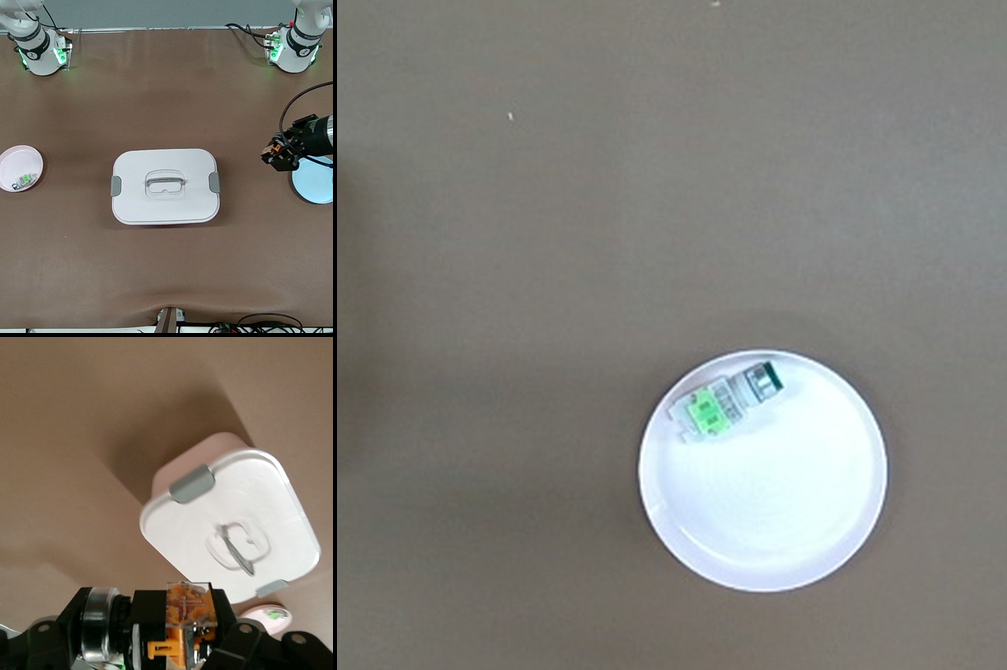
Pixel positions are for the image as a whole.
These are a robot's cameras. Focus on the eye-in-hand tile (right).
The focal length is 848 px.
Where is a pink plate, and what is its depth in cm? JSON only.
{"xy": [785, 523], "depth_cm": 65.2}
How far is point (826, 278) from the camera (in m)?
0.622
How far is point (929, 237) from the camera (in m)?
0.614
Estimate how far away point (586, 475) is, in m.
0.655
